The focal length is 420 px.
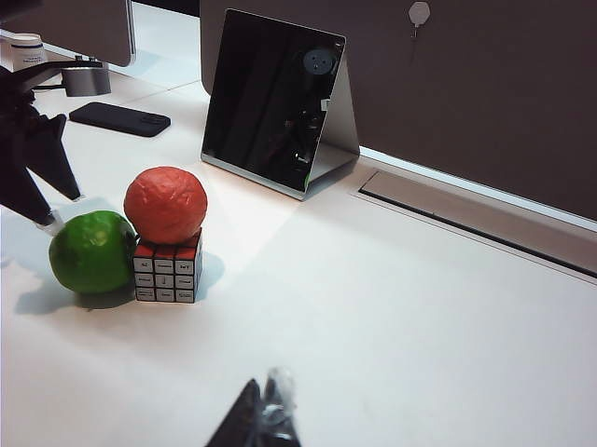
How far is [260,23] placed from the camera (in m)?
0.60

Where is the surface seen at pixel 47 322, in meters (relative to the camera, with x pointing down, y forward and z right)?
(0.094, 0.396, -0.239)

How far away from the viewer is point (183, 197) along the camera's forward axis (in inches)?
15.31

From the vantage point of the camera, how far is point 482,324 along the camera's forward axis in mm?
468

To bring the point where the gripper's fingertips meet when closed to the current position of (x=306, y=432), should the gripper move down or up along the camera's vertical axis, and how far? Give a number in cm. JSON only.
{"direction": "down", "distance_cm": 13.1}

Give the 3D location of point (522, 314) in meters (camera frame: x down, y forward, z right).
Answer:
(0.106, 0.492, 0.252)

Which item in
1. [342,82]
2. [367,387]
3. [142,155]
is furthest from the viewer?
[142,155]

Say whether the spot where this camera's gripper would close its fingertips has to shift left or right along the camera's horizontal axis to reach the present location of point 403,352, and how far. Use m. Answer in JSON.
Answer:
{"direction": "right", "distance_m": 0.107}

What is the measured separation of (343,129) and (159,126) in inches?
13.02

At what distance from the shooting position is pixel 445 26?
62.9 cm

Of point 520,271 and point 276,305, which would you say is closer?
point 276,305

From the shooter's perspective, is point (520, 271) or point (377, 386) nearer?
point (377, 386)

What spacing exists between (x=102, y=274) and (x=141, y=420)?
14.0 cm

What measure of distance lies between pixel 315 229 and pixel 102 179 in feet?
1.04

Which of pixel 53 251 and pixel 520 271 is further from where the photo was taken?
pixel 520 271

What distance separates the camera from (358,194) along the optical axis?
0.67m

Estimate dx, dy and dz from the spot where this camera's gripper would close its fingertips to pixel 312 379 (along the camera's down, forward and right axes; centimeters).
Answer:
(10.4, 28.6, 1.6)

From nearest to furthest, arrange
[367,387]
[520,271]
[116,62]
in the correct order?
[367,387]
[520,271]
[116,62]

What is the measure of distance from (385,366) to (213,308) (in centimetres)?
18.0

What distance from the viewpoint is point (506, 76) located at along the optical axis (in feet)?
2.05

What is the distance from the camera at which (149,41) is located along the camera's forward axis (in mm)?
1274

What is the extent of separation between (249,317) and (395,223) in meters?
0.28

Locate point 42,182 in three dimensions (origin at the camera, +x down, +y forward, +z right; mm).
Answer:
(-54, 586, -360)

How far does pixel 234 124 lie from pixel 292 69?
0.413ft

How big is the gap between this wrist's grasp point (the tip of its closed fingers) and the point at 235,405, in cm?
24.2

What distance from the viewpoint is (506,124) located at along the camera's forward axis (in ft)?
2.15

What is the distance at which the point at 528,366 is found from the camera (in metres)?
0.43
